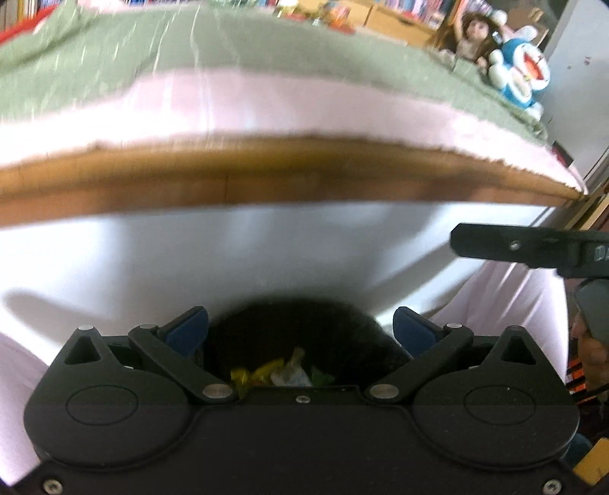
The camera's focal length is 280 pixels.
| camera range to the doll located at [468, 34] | 0.538 m. |
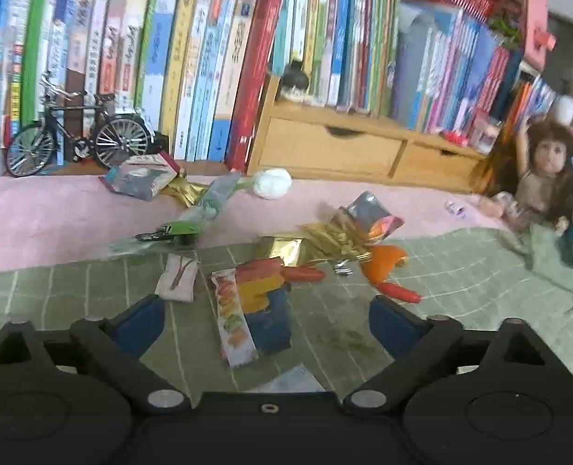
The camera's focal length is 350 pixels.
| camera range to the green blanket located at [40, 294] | 0.192 m. |
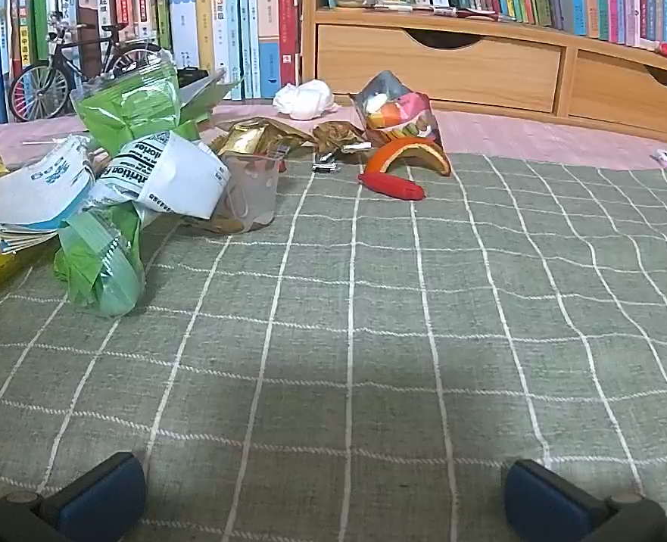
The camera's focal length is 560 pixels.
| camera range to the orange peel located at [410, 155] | 0.335 m. |
